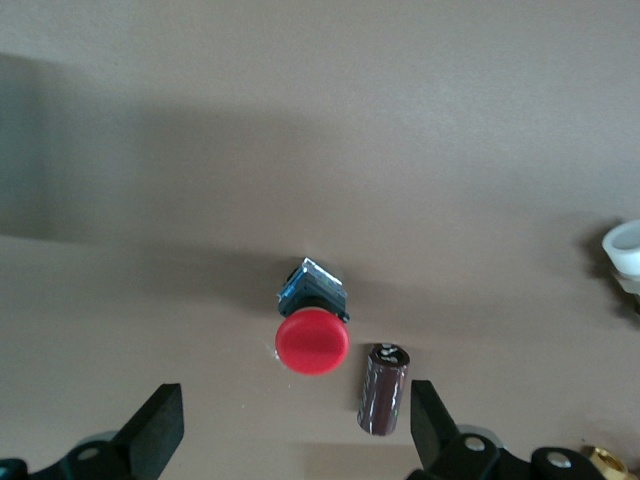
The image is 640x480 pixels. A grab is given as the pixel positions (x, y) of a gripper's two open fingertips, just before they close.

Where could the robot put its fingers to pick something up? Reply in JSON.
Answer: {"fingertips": [[260, 318], [363, 317]]}

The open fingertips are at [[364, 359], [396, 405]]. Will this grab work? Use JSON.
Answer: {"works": false, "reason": "too_narrow"}

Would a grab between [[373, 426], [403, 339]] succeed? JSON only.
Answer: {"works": true}

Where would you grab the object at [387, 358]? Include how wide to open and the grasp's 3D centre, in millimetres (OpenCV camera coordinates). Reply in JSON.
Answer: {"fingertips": [[348, 380], [412, 385]], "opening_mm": 49, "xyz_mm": [43, 103, 286]}

